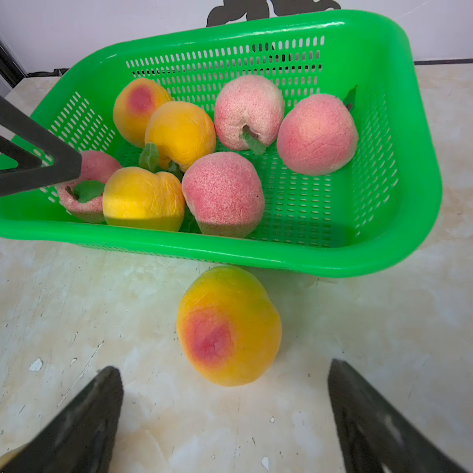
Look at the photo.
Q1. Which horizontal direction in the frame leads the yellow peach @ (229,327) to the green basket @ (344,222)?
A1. Right.

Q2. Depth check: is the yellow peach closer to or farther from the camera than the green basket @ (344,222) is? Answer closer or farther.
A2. Closer.

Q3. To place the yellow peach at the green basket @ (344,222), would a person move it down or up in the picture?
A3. Up.

